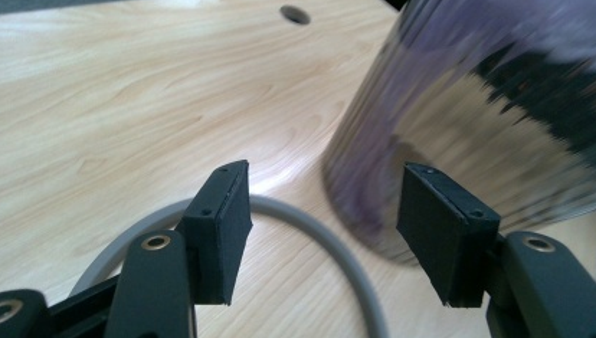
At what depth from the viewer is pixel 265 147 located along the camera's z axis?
0.30 meters

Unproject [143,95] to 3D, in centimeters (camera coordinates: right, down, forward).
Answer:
(-14.5, -6.9, 29.2)

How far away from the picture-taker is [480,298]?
7.8cm

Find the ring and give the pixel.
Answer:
[331, 248]

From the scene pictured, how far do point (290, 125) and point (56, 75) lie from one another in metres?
0.21

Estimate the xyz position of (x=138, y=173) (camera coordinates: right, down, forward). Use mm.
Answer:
(-126, 3, 247)

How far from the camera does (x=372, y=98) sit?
0.756 ft

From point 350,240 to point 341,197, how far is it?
0.04 m

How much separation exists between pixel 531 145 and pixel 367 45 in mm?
384

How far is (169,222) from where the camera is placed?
23.0 centimetres

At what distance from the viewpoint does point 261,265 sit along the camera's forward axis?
0.24 meters

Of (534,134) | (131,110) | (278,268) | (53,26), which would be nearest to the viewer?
(534,134)

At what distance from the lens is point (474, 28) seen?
0.511ft

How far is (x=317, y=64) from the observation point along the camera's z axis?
0.42 metres

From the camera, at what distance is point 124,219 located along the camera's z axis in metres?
0.22

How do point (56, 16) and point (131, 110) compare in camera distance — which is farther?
point (56, 16)

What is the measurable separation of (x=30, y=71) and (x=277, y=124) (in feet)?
0.72

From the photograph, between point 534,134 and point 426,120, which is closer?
point 534,134
